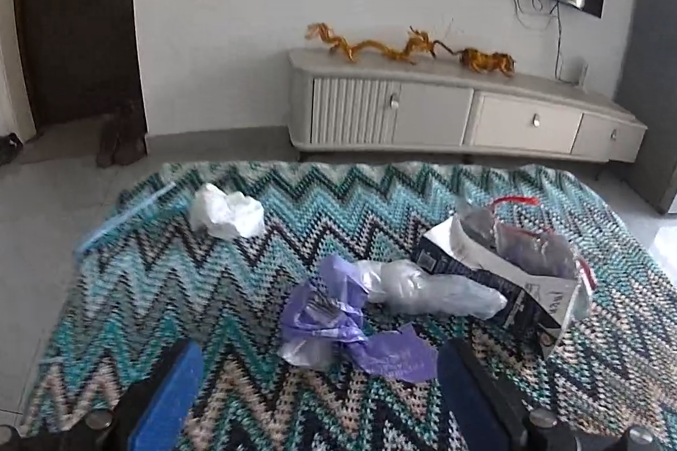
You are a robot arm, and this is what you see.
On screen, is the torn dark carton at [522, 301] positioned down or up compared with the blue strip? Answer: down
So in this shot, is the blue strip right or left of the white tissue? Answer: left
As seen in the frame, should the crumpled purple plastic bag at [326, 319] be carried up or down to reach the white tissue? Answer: up
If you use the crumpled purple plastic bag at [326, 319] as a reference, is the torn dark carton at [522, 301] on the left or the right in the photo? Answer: right
